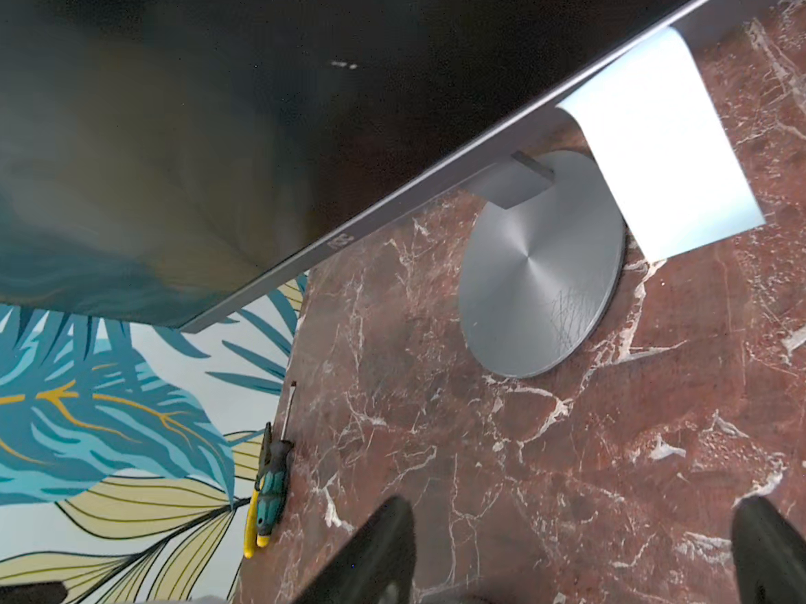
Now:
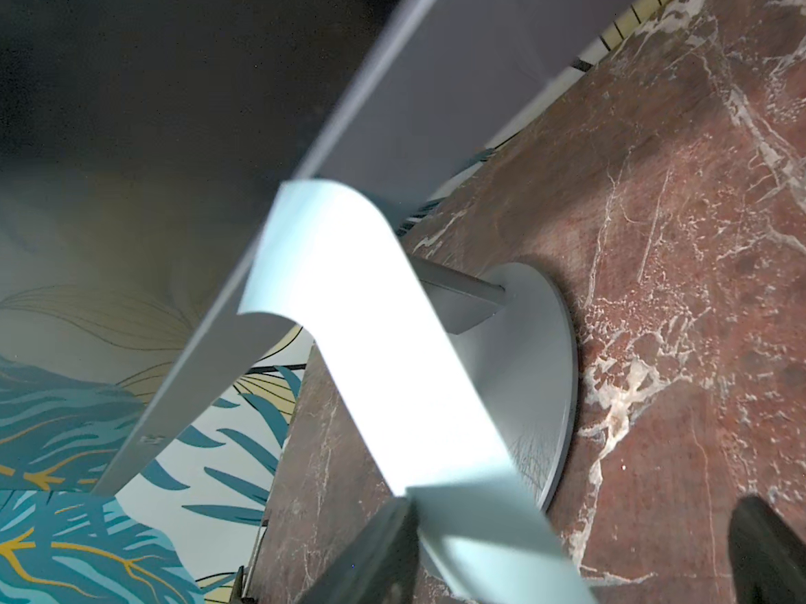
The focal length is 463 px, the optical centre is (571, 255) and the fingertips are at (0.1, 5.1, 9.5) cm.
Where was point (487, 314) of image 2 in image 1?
[539, 190]
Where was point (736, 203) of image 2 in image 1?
[752, 105]
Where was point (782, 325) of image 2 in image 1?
[782, 183]
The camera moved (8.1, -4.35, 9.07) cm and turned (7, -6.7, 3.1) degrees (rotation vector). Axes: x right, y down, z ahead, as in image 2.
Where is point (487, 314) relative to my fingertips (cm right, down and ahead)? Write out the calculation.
Same point in image 1: (539, 190)
Lens distortion: small
With the camera's turn undone = (539, 190) rotated by (-7, 6.7, -3.1) degrees = (591, 247)
Parallax in x = 591 − 487 = 104 px
Pixels from centre = 591 − 571 = 20 px
Depth = (focal length × move right − pixels from centre × move ahead) ÷ parallax = (463 × 8.1 − 20 × 9.07) ÷ 104 = (3750.3 − 181.4) ÷ 104 = 3568.9 ÷ 104 = 34.3 cm
Right of the camera ≈ -6.2 cm
Down from the camera ≈ 4.1 cm
From the fingertips = (right, down, depth) − fingertips = (-6.2, 4.1, 34.3) − (0.1, 5.1, 9.5) = (-6.3, -1.0, 24.8) cm
Would the fingertips close on that exact spot? no
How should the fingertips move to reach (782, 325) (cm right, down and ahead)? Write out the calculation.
Same point in image 1: (782, 183)
Lens distortion: small, but non-square pixels can throw off triangulation
Depth ≈ 19.6 cm
Right of the camera ≈ 9.0 cm
Down from the camera ≈ 2.8 cm
From the fingertips = (right, down, depth) − fingertips = (9.0, 2.8, 19.6) − (0.1, 5.1, 9.5) = (8.9, -2.3, 10.1) cm
Would the fingertips close on that exact spot? no
